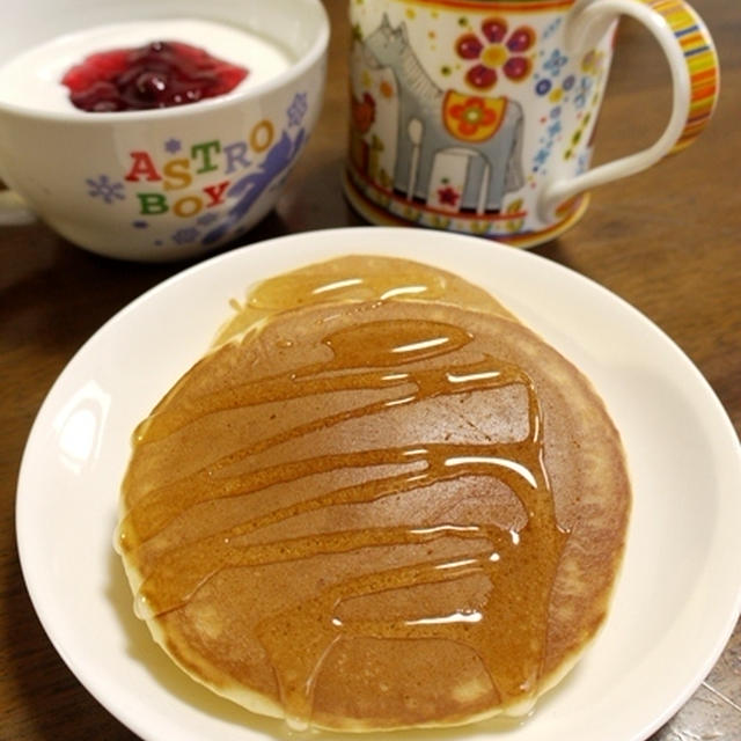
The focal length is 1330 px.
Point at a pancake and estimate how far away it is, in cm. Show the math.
Position in the image: (374, 504)
Opposite edges: (120, 514), (628, 497)
Size in pixels = √((628 − 120)² + (514 − 497)²) = 508 px
True size ≈ 12.8 cm
Depth = focal length × true size ÷ size in pixels = 1330 × 12.8 ÷ 508 = 33.5 cm
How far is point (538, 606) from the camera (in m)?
0.322
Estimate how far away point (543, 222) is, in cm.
44.9
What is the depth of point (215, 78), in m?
0.424
